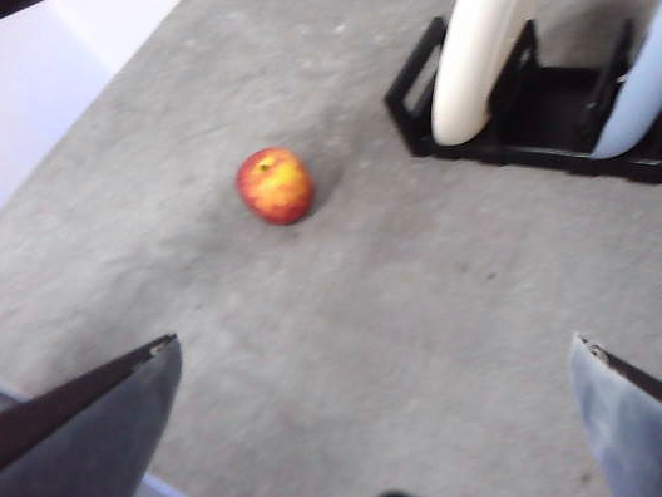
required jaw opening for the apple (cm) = 6.8
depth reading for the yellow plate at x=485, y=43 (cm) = 40.9
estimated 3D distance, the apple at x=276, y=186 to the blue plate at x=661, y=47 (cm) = 34.6
